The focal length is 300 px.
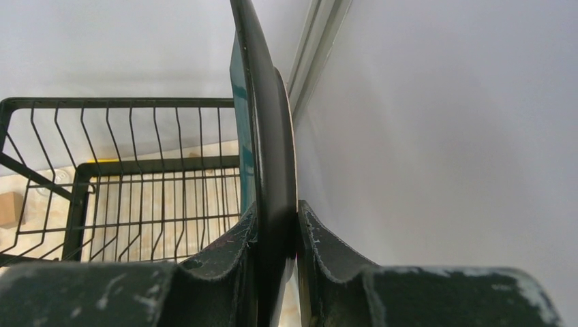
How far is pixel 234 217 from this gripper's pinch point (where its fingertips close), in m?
0.39

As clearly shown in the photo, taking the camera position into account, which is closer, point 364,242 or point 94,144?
point 364,242

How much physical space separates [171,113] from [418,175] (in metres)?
0.37

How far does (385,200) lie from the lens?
332 mm

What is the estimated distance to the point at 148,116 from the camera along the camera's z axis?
0.46 meters

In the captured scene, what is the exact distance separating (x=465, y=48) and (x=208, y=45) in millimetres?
292

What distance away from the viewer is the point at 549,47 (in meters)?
0.16

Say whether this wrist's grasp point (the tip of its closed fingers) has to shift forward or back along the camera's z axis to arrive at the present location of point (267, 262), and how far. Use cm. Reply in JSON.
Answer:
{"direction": "back", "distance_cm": 5.1}

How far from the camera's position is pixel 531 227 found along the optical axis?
187 mm

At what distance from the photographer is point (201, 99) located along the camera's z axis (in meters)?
0.35

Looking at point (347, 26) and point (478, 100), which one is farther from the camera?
point (347, 26)

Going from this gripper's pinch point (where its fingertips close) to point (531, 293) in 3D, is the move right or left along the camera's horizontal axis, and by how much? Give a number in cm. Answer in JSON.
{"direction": "right", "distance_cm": 3.1}

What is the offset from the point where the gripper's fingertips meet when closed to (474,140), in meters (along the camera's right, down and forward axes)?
(0.140, -0.039, 0.066)

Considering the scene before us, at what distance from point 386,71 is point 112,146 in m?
0.45

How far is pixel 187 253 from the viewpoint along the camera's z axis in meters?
0.48

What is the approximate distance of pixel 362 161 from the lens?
1.194ft

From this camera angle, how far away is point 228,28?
36.1 cm

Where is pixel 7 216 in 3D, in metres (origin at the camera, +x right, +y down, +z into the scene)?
(-0.431, 0.079, 0.446)

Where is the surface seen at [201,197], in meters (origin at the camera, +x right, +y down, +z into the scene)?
(-0.158, 0.058, 0.529)

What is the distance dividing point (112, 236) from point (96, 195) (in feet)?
0.24

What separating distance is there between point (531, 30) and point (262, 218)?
19.1 cm

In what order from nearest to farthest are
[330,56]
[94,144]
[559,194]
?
[559,194]
[330,56]
[94,144]

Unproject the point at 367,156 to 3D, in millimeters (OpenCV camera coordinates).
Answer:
(94, -11, 351)

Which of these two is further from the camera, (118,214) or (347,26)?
(118,214)

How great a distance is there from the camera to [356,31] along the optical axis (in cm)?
33.1

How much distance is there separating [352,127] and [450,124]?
5.91 inches

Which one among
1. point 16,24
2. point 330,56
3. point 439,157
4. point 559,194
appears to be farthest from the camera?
point 330,56
